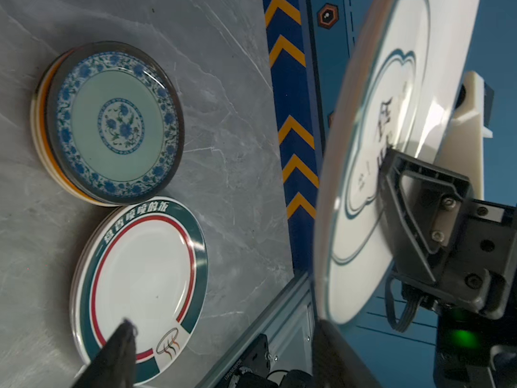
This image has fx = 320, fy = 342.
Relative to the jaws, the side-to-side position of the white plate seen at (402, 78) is 8.2 cm to the right.
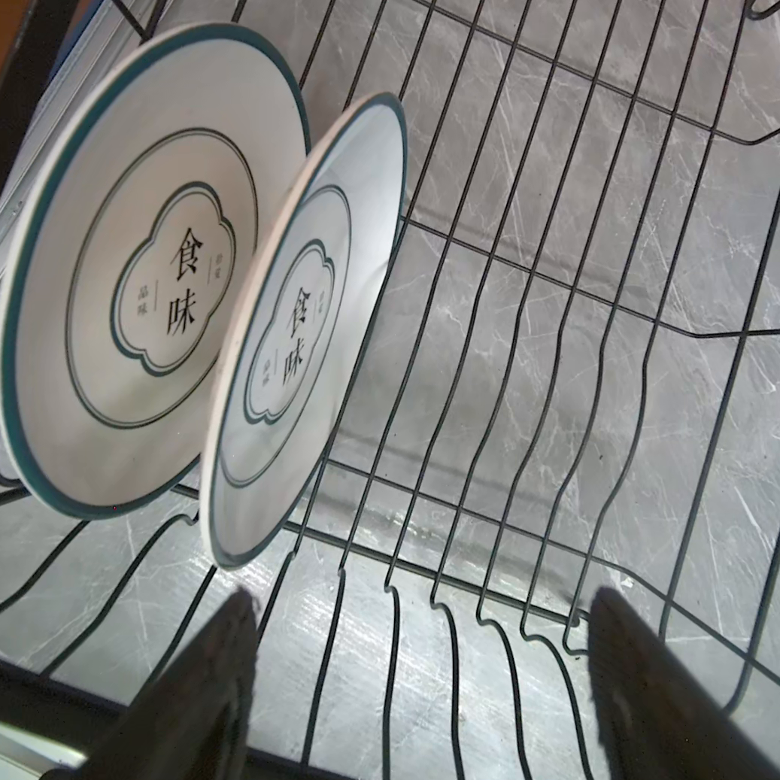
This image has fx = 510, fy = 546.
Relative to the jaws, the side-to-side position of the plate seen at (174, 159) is 8.7 cm to the left.
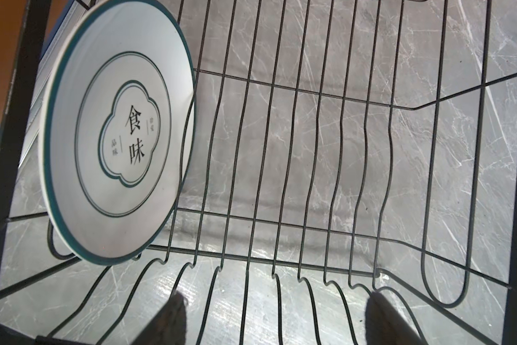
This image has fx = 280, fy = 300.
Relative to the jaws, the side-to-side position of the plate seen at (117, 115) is 11.2 cm to the left.
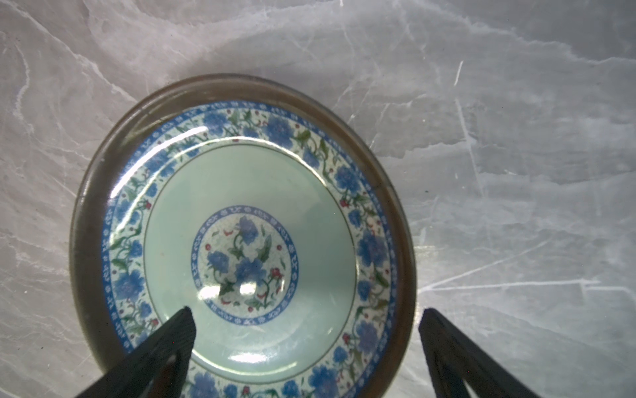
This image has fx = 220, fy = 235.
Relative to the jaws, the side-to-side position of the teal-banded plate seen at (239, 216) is 3.2 cm to the left.
